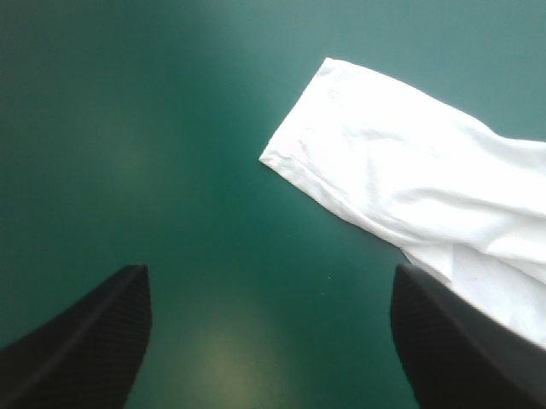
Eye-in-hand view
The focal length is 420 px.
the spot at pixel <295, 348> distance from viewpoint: 33 cm
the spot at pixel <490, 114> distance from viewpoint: 32 cm
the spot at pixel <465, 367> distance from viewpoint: 8 cm
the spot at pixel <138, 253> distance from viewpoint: 37 cm
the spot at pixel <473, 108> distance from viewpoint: 33 cm
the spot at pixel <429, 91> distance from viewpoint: 34 cm
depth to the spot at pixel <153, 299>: 36 cm
